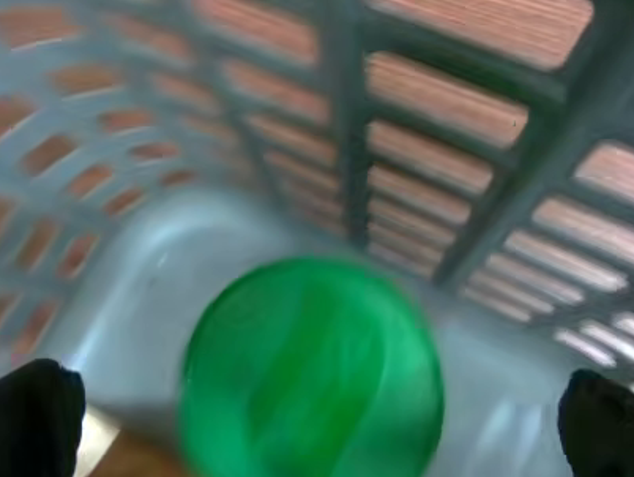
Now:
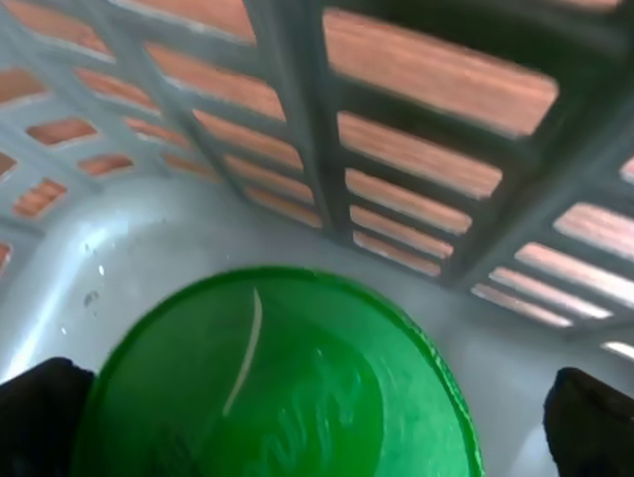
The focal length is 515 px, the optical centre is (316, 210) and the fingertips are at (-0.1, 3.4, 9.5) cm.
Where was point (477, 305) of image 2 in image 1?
[467, 305]
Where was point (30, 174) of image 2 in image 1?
[118, 179]
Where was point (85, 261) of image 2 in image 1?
[150, 252]
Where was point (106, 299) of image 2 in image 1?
[166, 283]
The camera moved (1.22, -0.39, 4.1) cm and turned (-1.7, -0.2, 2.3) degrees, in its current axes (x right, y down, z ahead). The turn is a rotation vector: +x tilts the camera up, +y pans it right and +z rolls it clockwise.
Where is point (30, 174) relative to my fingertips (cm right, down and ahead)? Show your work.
Same point in image 1: (118, 179)
Lens distortion: small
Without the rotation = (118, 179) rotated by (1.7, 0.2, -2.3) degrees = (118, 172)
Shift in x = 118 - 30 = 88 px
Pixels from centre = 118 - 316 = -198 px
Depth = (focal length · move right - pixels from centre · move ahead) / shift = (515 · 1.22 - (-198) · 4.1) / 88 = (628.3 - (-811.8)) / 88 = 1440.1 / 88 = 16.4 cm
Right of the camera = (x - centre x) · depth / focal length = (30 - 316) · 16.4 / 515 = -9.1 cm
Down from the camera = (y - centre y) · depth / focal length = (174 - 210) · 16.4 / 515 = -1.1 cm
From the fingertips = (right, down, depth) - fingertips = (-9.1, -1.1, 16.4) - (-0.1, 3.4, 9.5) = (-9.0, -4.5, 6.9) cm
Between the fingers? no
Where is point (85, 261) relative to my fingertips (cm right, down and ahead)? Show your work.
Same point in image 1: (150, 252)
Lens distortion: small
Without the rotation = (150, 252) rotated by (1.7, 0.2, -2.3) degrees = (154, 243)
Shift in x = 154 - 85 = 69 px
Pixels from centre = 154 - 316 = -162 px
Depth = (focal length · move right - pixels from centre · move ahead) / shift = (515 · 1.22 - (-162) · 4.1) / 69 = (628.3 - (-664.2)) / 69 = 1292.5 / 69 = 18.7 cm
Right of the camera = (x - centre x) · depth / focal length = (85 - 316) · 18.7 / 515 = -8.4 cm
Down from the camera = (y - centre y) · depth / focal length = (261 - 210) · 18.7 / 515 = 1.9 cm
From the fingertips = (right, down, depth) - fingertips = (-8.4, 1.9, 18.7) - (-0.1, 3.4, 9.5) = (-8.3, -1.5, 9.2) cm
Between the fingers? no
